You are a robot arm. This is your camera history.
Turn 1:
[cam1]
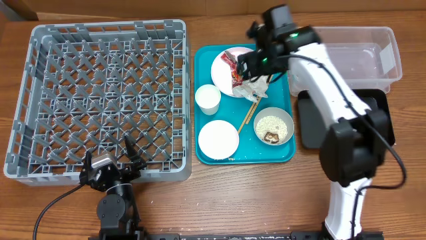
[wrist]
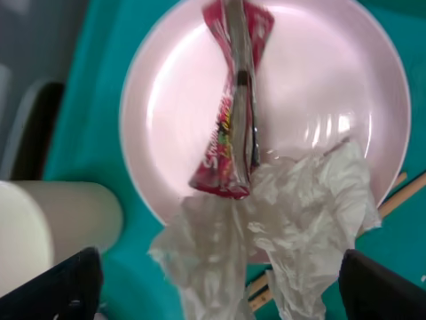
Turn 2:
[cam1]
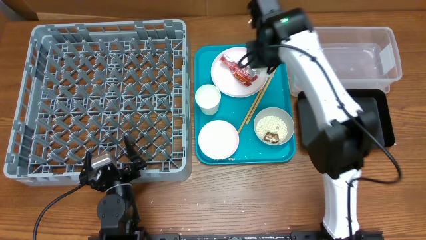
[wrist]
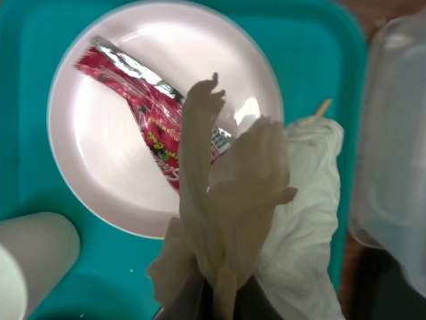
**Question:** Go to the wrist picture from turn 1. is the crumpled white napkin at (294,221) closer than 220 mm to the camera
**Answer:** Yes.

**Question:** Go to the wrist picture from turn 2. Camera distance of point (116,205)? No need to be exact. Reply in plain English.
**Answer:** The distance from the camera to point (116,205) comes out to 250 mm.

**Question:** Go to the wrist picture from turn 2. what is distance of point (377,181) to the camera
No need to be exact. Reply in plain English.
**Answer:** Seen from the camera, point (377,181) lies at a depth of 231 mm.

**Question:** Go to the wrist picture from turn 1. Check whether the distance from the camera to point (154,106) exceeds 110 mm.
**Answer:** Yes.

